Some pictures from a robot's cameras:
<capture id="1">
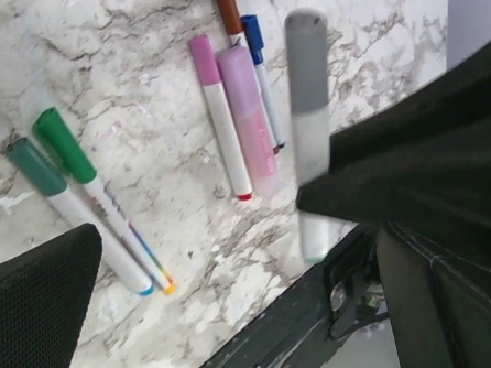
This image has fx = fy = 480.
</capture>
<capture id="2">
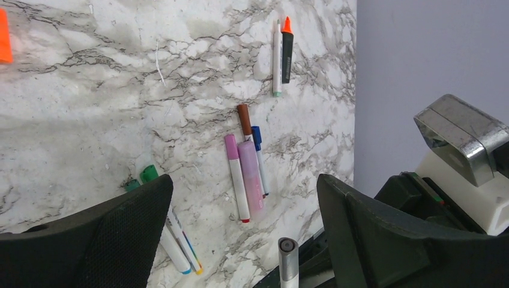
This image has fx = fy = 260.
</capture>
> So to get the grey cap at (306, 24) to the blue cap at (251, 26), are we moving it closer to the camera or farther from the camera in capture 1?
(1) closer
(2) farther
2
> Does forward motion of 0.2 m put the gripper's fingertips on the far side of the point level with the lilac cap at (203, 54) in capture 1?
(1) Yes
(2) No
1
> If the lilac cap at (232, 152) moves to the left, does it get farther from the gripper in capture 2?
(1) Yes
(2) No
1
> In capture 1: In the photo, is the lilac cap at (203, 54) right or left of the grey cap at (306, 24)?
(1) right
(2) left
2
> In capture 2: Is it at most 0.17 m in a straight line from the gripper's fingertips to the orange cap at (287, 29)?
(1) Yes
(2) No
2
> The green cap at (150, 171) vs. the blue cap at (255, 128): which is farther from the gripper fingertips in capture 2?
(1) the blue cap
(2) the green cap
1
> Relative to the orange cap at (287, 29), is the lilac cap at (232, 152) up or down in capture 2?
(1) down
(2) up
1
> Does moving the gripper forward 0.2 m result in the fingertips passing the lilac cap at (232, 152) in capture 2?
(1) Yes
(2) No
1
